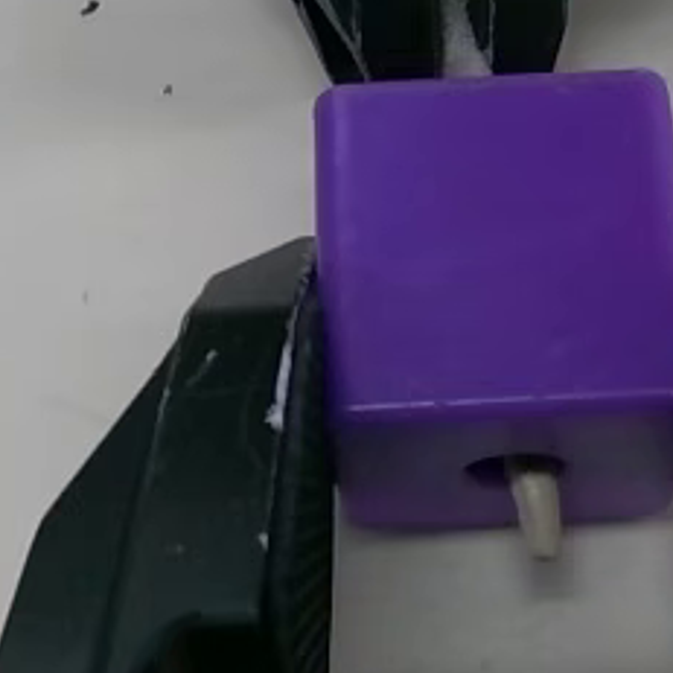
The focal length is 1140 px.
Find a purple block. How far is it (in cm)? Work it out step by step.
Position in the image: (505, 286)
Edge pixels: (498, 77), (533, 533)
Span in pixels = sqrt((533 - 498)**2 + (533 - 77)**2) = 457 px
Actual span ~ 3.5 cm
Depth = focal length * actual span / span in pixels = 1140 * 3.5 / 457 = 8.7 cm
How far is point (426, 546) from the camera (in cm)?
9.5
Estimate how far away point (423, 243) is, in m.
0.083
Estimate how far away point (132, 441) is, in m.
0.070
